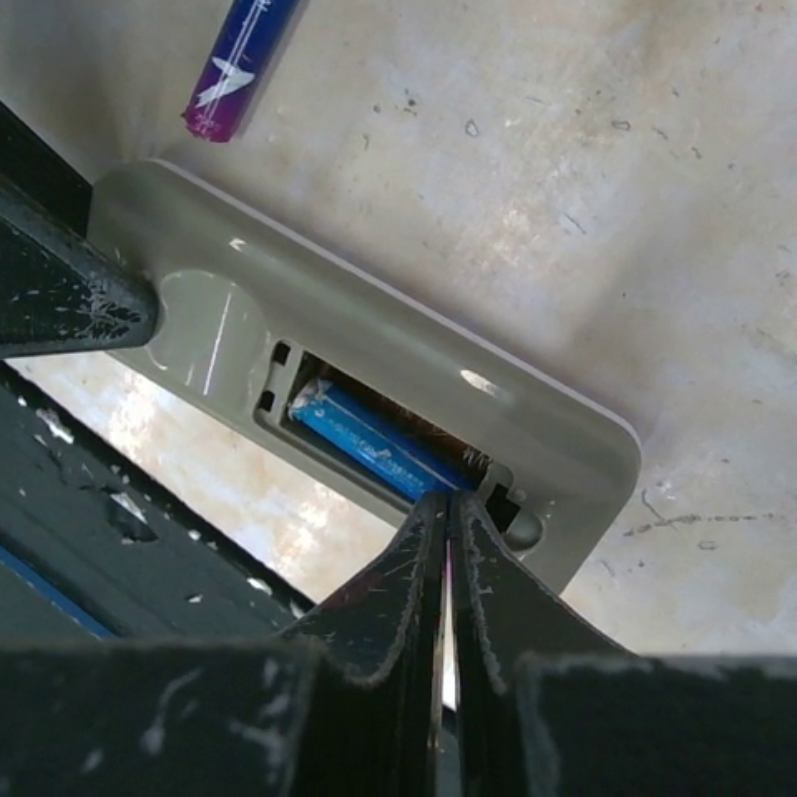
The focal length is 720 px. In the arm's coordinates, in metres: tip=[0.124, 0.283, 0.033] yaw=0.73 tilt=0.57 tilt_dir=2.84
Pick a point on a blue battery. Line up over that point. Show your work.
Blue battery: pixel (324, 407)
Spot straight below the gripper: (481, 455)
Offset right in the image: about -0.028 m
Offset up in the image: about 0.017 m
Image right, in the arm's axes = (cos(yaw), sin(yaw)) = (cos(0.73), sin(0.73)) = (0.745, 0.667)
Image up, in the arm's axes = (-sin(yaw), cos(yaw)) = (-0.667, 0.745)
Move = offset right * image right + offset up * image up = -0.028 * (0.745, 0.667) + 0.017 * (-0.667, 0.745) = (-0.032, -0.006) m
New position = tip + move = (0.124, 0.283) + (-0.032, -0.006) = (0.092, 0.277) m
Distance to move = sqrt((-0.032)^2 + (-0.006)^2) = 0.033 m
Lined up already (within 0.02 m)? 0.033 >= 0.02, so no
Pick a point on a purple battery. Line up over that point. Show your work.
Purple battery: pixel (226, 103)
Spot straight below the gripper: (481, 455)
Offset right in the image: about -0.052 m
Offset up in the image: about 0.076 m
Image right, in the arm's axes = (cos(yaw), sin(yaw)) = (cos(0.73), sin(0.73)) = (0.745, 0.667)
Image up, in the arm's axes = (-sin(yaw), cos(yaw)) = (-0.667, 0.745)
Move = offset right * image right + offset up * image up = -0.052 * (0.745, 0.667) + 0.076 * (-0.667, 0.745) = (-0.089, 0.022) m
New position = tip + move = (0.124, 0.283) + (-0.089, 0.022) = (0.035, 0.305) m
Distance to move = sqrt((-0.089)^2 + 0.022^2) = 0.092 m
Lined up already (within 0.02 m)? 0.092 >= 0.02, so no
